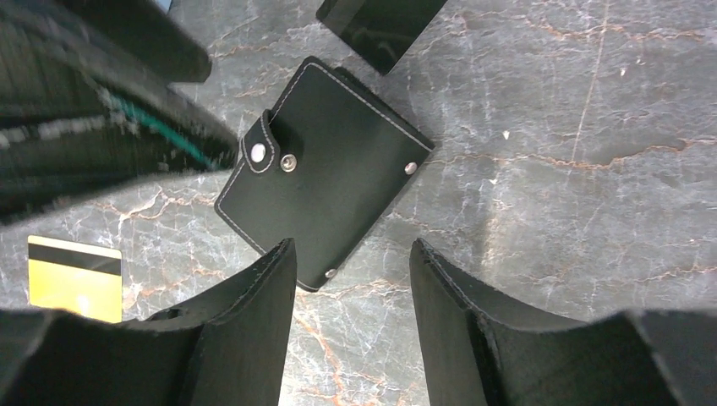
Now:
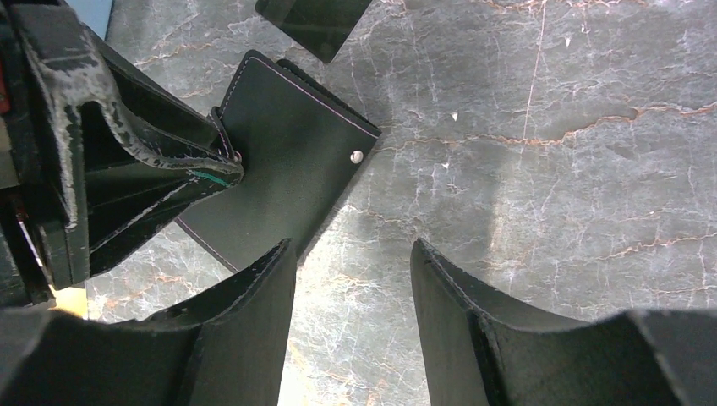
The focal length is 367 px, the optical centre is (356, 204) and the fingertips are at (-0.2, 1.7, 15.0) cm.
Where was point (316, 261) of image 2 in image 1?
[358, 265]
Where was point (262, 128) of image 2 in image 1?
[315, 134]
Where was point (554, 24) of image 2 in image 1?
[610, 54]
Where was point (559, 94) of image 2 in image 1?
[610, 121]
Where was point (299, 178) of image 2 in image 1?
[349, 183]
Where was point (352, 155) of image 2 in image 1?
[406, 166]
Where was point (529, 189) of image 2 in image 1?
[573, 210]
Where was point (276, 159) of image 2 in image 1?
[327, 164]
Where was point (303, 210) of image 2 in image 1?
[350, 214]
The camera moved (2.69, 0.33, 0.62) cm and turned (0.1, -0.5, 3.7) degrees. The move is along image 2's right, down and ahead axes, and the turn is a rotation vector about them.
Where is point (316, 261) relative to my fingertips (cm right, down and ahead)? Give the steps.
Match in image 1: (358, 265)
Lens distortion: small
Corrected for the turn = (358, 265) rotated by (-0.1, 0.5, -3.7) degrees = (365, 265)
Disparity in x = 365 - 316 = 49 px
Pixels from centre = 365 - 356 = 9 px
Depth = (focal length * move right - pixels from centre * move ahead) / disparity = (367 * 2.69 - 9 * 0.62) / 49 = (987.23 - 5.58) / 49 = 981.65 / 49 = 20.0 cm
Right of the camera = (x - centre x) * depth / focal length = (316 - 356) * 20.0 / 367 = -2.2 cm
Down from the camera = (y - centre y) * depth / focal length = (261 - 204) * 20.0 / 367 = 3.1 cm
Offset = (right, down, depth) - fingertips = (-2.2, 3.1, 20.0) - (-0.2, 1.7, 15.0) = (-2.0, 1.4, 5.0) cm
Between the fingers? no
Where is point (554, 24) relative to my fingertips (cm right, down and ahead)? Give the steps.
Match in image 1: (610, 54)
Lens distortion: small
Corrected for the turn = (610, 54) rotated by (-0.1, 0.5, -3.7) degrees = (604, 38)
Disparity in x = 604 - 554 = 50 px
Pixels from centre = 604 - 356 = 248 px
Depth = (focal length * move right - pixels from centre * move ahead) / disparity = (367 * 2.69 - 248 * 0.62) / 50 = (987.23 - 153.76) / 50 = 833.47 / 50 = 16.7 cm
Right of the camera = (x - centre x) * depth / focal length = (554 - 356) * 16.7 / 367 = 9.0 cm
Down from the camera = (y - centre y) * depth / focal length = (24 - 204) * 16.7 / 367 = -8.2 cm
Offset = (right, down, depth) - fingertips = (9.0, -8.2, 16.7) - (-0.2, 1.7, 15.0) = (9.2, -9.9, 1.7) cm
Between the fingers? no
